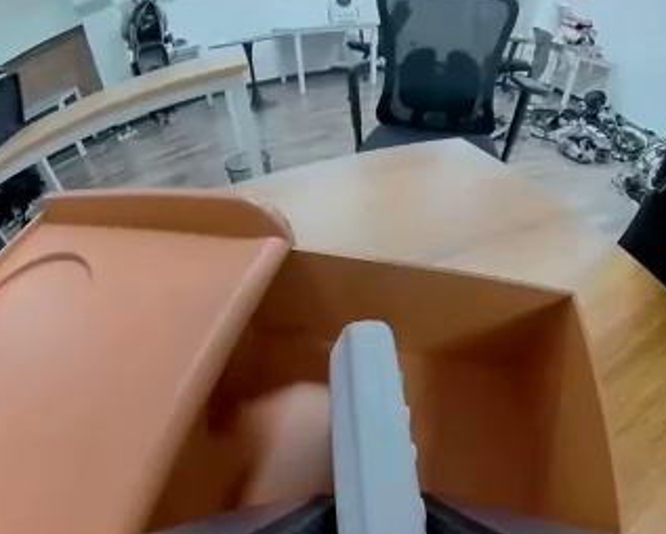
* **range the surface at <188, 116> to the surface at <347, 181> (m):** 4.13
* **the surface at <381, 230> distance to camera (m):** 0.26
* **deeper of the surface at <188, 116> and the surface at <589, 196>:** surface at <188, 116>
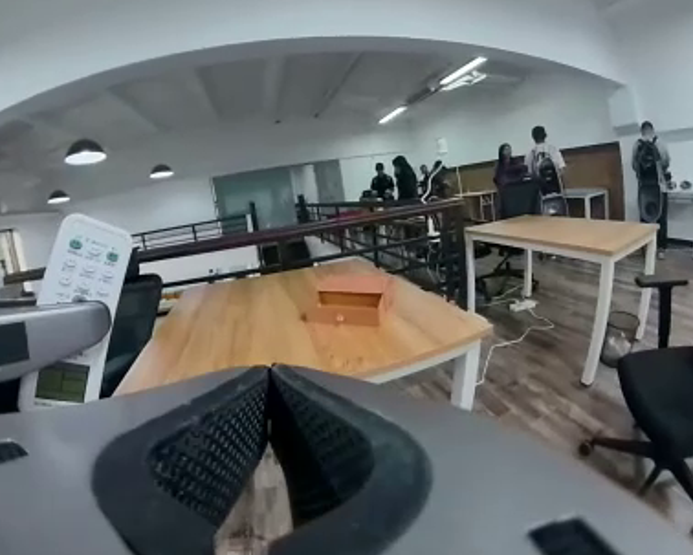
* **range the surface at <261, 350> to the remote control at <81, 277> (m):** 0.71
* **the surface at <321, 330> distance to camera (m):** 0.90
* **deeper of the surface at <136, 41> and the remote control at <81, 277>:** surface at <136, 41>
